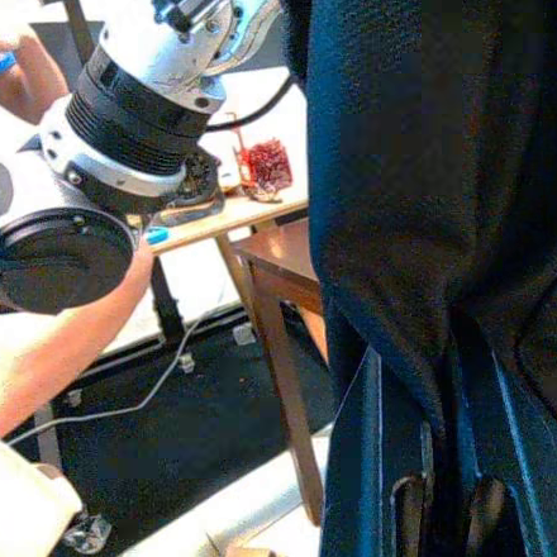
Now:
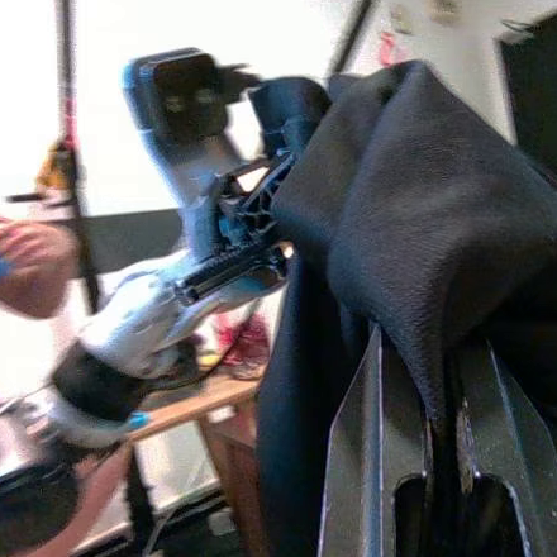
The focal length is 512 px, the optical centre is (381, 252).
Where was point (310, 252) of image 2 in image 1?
moved
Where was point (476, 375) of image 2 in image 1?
on the gripper
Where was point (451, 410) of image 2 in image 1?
on the gripper
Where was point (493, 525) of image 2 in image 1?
on the gripper
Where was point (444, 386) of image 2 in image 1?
on the gripper
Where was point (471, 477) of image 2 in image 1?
on the gripper
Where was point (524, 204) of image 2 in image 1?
on the gripper
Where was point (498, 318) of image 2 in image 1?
on the gripper
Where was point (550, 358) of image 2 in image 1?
on the gripper
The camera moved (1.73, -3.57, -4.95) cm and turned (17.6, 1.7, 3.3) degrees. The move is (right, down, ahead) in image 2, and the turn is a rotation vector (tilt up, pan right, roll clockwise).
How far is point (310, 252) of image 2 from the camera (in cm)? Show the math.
Same point in image 1: it moved, so can't triangulate
Depth ~ 12.3 cm
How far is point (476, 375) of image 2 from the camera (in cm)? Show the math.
Same point in image 1: it moves with the camera, so can't triangulate
Depth ~ 7.5 cm
